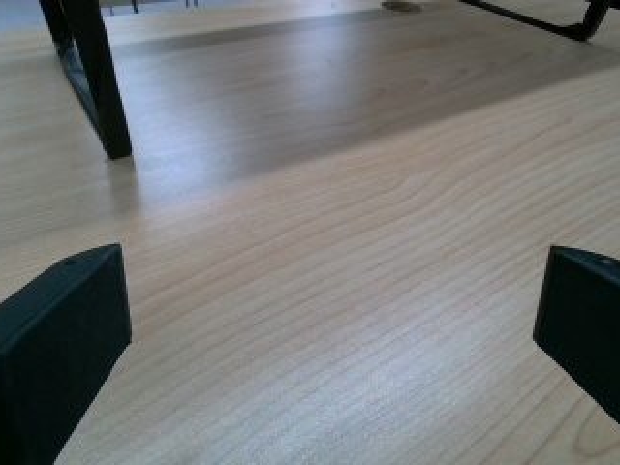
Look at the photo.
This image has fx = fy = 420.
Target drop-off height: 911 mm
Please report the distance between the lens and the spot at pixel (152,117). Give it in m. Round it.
0.33 m
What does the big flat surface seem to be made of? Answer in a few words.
Light wood or wood laminate
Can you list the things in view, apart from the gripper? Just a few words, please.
Wood-grain tabletop, black frame legs
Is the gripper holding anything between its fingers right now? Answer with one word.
No
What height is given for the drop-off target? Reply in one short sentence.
The drop-off target height is 911 mm.
